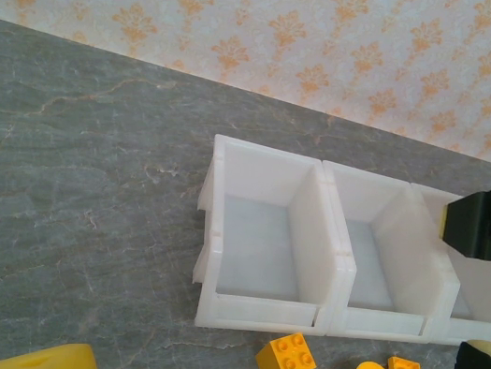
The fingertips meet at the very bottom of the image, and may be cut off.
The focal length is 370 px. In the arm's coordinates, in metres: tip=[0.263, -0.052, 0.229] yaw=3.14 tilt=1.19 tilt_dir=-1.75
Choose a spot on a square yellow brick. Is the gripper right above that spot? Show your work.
Square yellow brick: at (284, 360)
Going straight down, the gripper lands: below the picture
Gap right in the picture ≈ 0.086 m
Gap up in the picture ≈ 0.073 m
Picture right, in the arm's axes = (cos(yaw), sin(yaw)) = (cos(3.14), sin(3.14)) = (-1.000, 0.002)
Picture up, in the arm's axes = (-sin(yaw), cos(yaw)) = (-0.002, -1.000)
Move = gap right × picture right + gap up × picture up = 0.086 × (-1.000, 0.002) + 0.073 × (-0.002, -1.000) = (-0.086, -0.073) m
New position = tip + move = (0.263, -0.052) + (-0.086, -0.073) = (0.177, -0.125) m
Distance to move = √((-0.086)² + (-0.073)²) = 0.113 m
Lined up (within 0.02 m)? 0.113 ≥ 0.02, so no
